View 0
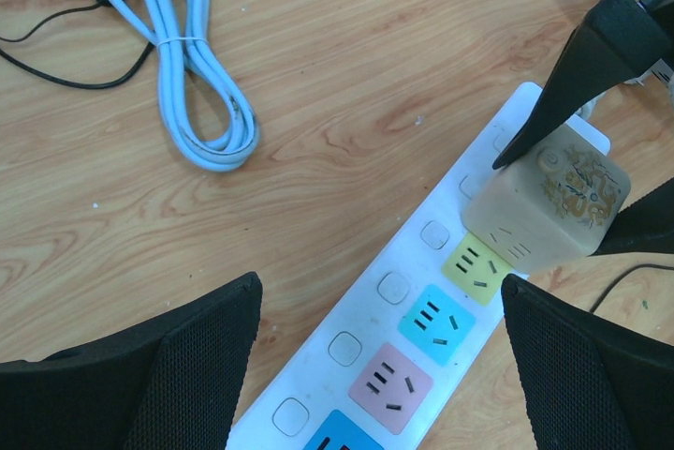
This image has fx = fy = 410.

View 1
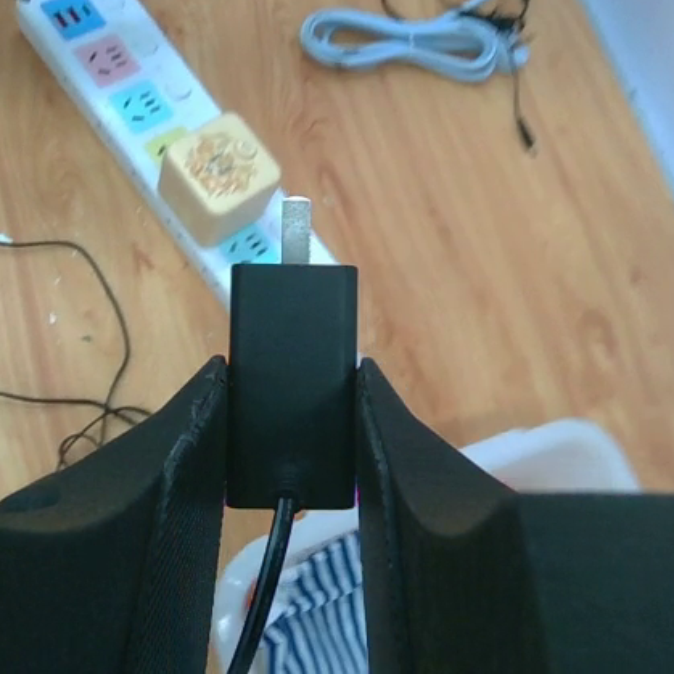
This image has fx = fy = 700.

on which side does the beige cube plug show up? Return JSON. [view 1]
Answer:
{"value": "left"}
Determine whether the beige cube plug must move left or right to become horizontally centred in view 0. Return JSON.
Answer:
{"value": "left"}
